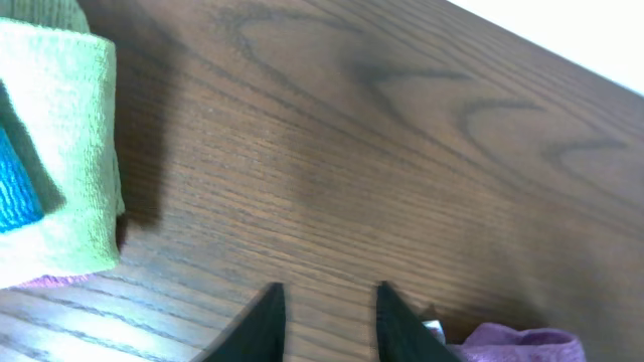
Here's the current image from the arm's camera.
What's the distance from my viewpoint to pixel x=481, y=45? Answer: Approx. 29.9 cm.
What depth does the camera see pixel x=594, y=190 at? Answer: Approx. 31.7 cm.
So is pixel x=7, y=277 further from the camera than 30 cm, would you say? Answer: No.
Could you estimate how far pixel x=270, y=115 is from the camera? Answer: Approx. 23.8 cm.
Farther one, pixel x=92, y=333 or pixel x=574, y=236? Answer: Pixel x=574, y=236.
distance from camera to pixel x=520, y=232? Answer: Approx. 28.8 cm.
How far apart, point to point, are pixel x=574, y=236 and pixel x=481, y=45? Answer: Approx. 19.9 cm.
